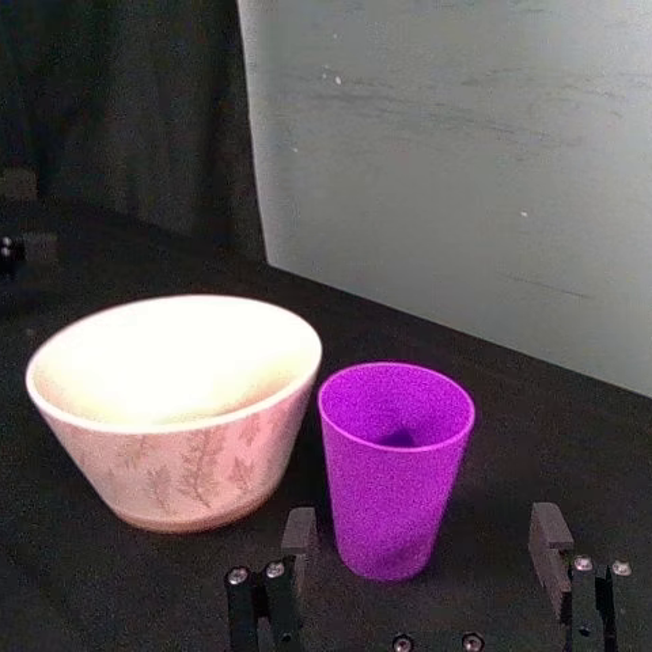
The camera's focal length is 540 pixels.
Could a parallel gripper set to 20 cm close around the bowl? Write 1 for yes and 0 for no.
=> 1
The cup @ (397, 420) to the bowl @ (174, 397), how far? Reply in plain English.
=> Just about 14.5 cm.
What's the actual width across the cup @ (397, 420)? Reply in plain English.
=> 5.4 cm, roughly.
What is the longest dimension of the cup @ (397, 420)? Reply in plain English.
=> Best guess, 9.6 cm.
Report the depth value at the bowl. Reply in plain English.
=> Around 31.9 cm.
